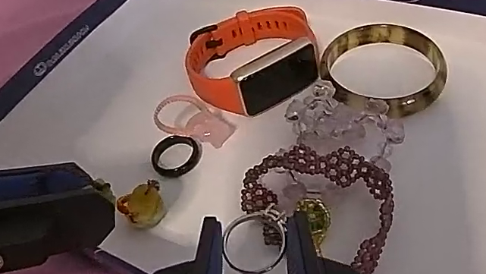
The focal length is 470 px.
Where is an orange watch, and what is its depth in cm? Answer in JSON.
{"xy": [271, 79], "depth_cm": 20.7}
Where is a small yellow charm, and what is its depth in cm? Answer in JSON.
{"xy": [141, 206], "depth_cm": 18.0}
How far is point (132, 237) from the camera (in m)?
0.180
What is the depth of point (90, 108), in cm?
24.0
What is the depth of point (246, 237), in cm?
17.2
